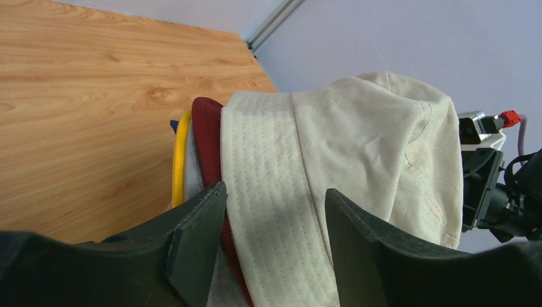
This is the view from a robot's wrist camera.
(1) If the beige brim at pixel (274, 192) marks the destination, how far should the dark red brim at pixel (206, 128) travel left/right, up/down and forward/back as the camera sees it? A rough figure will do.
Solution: right by 0.04 m, down by 0.04 m, back by 0.01 m
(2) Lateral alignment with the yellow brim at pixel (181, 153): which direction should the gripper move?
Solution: left
